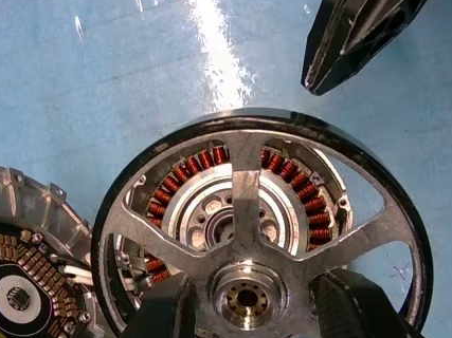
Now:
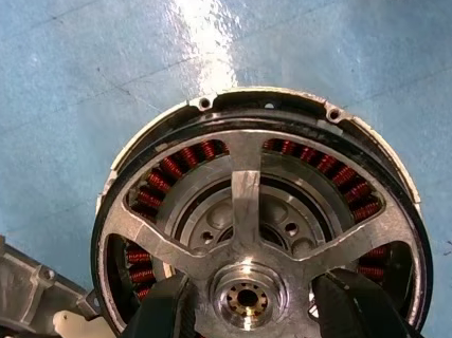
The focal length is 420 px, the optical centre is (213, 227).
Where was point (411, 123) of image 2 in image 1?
hidden
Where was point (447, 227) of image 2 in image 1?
[394, 257]
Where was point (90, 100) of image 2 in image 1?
[132, 137]
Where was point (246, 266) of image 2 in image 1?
moved
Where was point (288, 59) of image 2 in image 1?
hidden
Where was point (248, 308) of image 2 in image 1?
moved
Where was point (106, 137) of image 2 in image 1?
hidden
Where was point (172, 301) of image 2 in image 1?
on the gripper
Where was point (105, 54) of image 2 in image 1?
[148, 106]
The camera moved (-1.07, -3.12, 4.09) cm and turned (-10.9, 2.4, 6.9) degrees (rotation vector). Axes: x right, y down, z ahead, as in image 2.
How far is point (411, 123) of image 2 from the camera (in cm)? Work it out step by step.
Same point in image 1: hidden, so can't triangulate
Depth by eye ≈ 14.4 cm
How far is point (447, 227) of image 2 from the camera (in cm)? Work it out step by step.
Same point in image 1: (394, 257)
Lens distortion: small
Corrected for the turn = (394, 257) rotated by (10.9, -2.4, -6.9) degrees = (373, 156)
Shift in x = 373 − 447 = -74 px
Pixels from centre = 373 − 213 = 160 px
Depth = (focal length × move right − pixels from centre × move ahead) ÷ shift = (420 × (-1.07) − 160 × 4.09) ÷ (-74) = (-449.4 − 654.4) ÷ (-74) = -1103.8 ÷ (-74) = 14.9 cm
